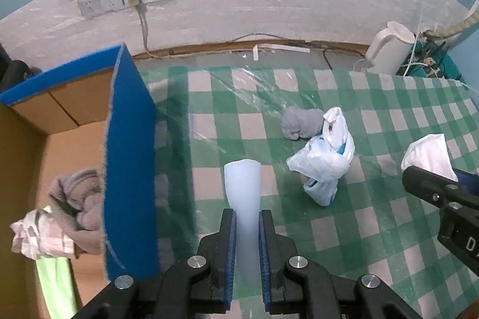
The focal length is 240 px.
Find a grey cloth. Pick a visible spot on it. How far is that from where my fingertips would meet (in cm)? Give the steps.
Where the fingertips would meet: at (243, 216), depth: about 13.1 cm
Grey cloth: at (300, 123), depth: about 25.8 cm
Forward = object depth - fingertip depth = 25.8 - 13.1 = 12.7 cm
Right of the fingertips: about 6.3 cm
Down from the fingertips: about -7.0 cm
Straight-line distance = sqrt(forward^2 + right^2 + down^2) = sqrt(12.7^2 + 6.3^2 + (-7.0)^2) = 15.8 cm
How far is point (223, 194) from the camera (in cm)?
24.2
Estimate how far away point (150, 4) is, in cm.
63.3
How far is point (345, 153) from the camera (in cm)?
25.2
